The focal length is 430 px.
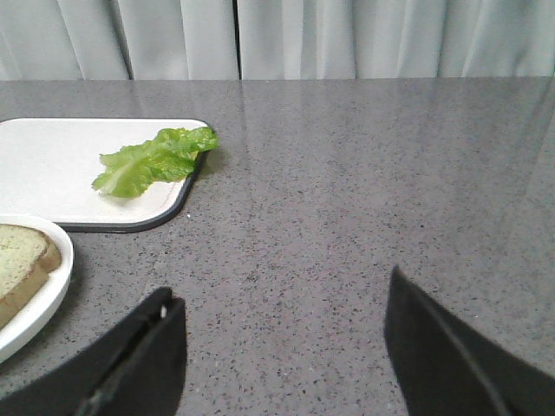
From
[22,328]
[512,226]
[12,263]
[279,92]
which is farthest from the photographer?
[279,92]

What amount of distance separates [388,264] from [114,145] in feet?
1.22

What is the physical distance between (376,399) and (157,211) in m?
0.26

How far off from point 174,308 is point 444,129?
0.54 metres

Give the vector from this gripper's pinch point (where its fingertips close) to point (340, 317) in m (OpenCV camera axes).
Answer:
(0.045, 0.056, 0.197)

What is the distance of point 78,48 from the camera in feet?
2.42

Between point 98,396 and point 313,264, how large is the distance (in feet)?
0.98

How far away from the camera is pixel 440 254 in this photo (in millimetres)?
367

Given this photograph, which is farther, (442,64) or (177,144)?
(442,64)

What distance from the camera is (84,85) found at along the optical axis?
74.7 cm

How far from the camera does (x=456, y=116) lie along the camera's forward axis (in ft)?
1.98

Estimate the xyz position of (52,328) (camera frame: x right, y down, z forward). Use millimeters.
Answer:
(-160, 94, 311)

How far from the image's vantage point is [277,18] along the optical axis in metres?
0.70

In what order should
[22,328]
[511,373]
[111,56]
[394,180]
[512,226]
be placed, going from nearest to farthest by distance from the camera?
1. [511,373]
2. [22,328]
3. [512,226]
4. [394,180]
5. [111,56]

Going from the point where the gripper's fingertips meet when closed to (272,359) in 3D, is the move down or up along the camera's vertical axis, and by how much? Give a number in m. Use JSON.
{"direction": "down", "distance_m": 0.075}

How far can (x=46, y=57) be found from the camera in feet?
2.47

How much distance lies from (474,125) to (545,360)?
37.2 centimetres

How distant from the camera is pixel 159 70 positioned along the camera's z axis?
762mm

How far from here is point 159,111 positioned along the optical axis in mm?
647

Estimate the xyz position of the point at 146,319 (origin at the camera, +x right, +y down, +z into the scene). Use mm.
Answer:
(-28, 26, 93)

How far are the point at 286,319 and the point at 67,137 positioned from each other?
1.352ft

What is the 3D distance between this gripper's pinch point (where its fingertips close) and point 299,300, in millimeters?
217

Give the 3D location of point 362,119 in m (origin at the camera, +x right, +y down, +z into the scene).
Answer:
(0.124, -0.112, 0.604)

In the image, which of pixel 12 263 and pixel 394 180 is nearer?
pixel 12 263

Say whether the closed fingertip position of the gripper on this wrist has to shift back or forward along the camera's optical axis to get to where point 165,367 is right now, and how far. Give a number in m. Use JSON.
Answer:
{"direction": "back", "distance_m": 0.017}

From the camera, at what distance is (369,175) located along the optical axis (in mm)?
477

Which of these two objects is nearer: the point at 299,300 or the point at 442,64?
the point at 299,300
